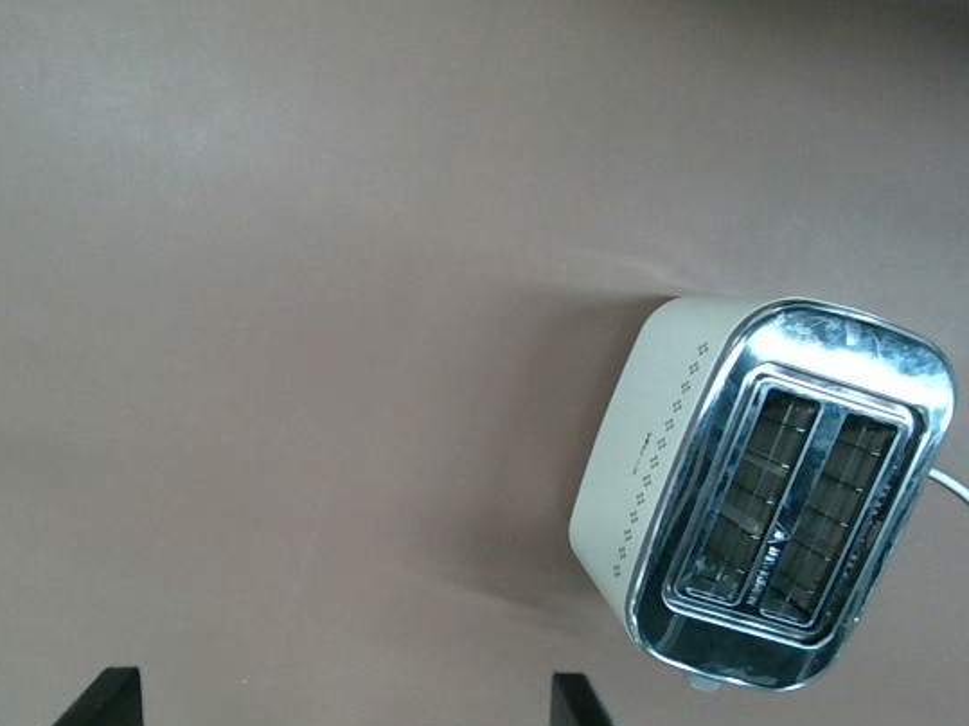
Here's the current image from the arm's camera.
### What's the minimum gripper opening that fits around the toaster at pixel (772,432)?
22 cm

